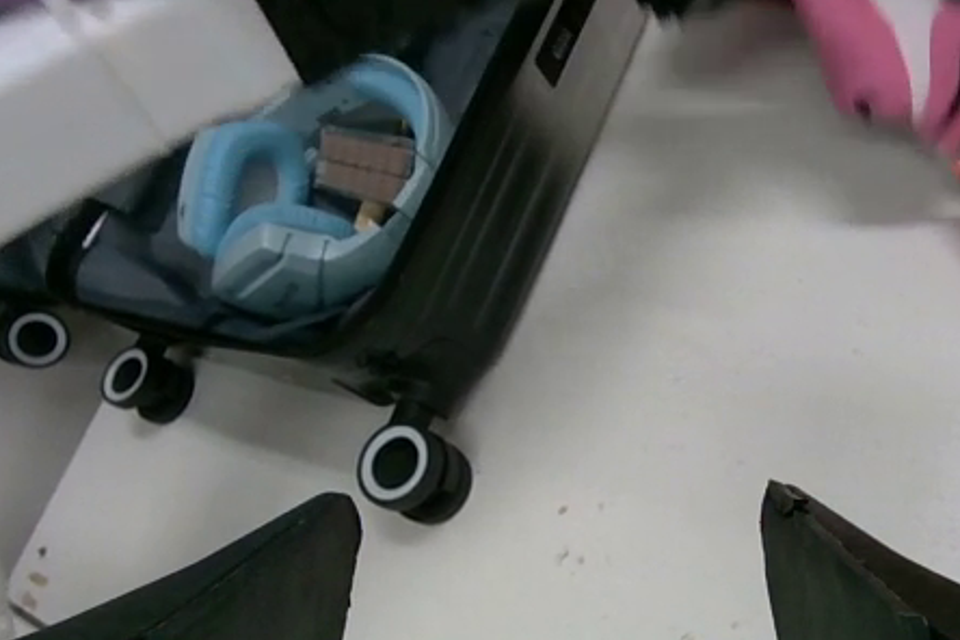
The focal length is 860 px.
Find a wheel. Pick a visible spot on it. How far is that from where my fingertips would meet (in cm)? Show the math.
Where the fingertips would meet: at (557, 508), depth ~ 14.9 cm
Wheel: at (29, 338), depth ~ 75.0 cm
Ahead = object depth - fingertip depth = 75.0 - 14.9 = 60.1 cm
Right of the fingertips ~ -49.1 cm
Down from the fingertips ~ -7.2 cm
Total distance = sqrt(ahead**2 + right**2 + down**2) = sqrt(60.1**2 + (-49.1)**2 + (-7.2)**2) = 77.9 cm
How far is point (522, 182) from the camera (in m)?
0.543
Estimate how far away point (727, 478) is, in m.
0.454
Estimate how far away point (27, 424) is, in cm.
79.0
